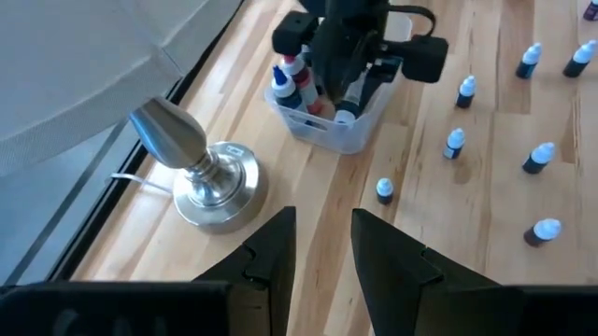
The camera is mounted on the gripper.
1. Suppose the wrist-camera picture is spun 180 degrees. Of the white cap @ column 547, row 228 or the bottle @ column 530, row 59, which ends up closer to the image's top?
the white cap
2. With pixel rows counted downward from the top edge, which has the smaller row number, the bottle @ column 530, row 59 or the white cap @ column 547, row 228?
the bottle
